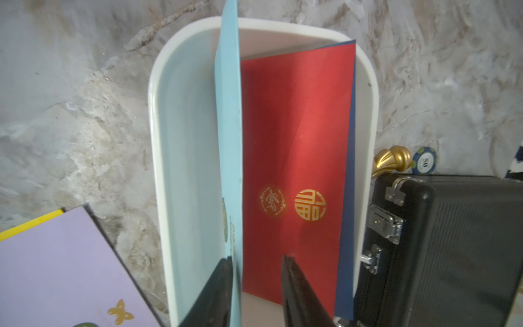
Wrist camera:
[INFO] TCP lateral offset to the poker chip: Right by 226 mm
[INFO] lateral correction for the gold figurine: Right
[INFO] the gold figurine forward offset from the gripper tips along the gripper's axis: 132 mm
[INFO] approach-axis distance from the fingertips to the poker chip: 163 mm
